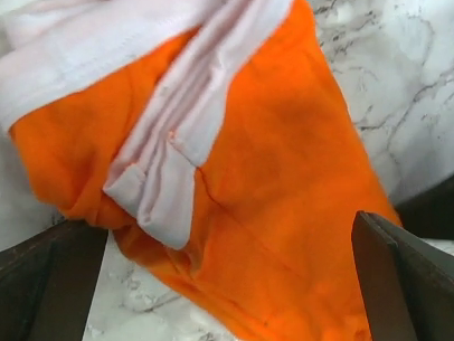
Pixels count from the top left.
depth from camera for the underwear at <168, 100>
A) 3.5 cm B) 14.6 cm C) 1.7 cm D) 7.1 cm
B) 14.6 cm
In which direction and by how much should the end effector translate sideways to align with the underwear at <168, 100>?
left: 2.0 cm
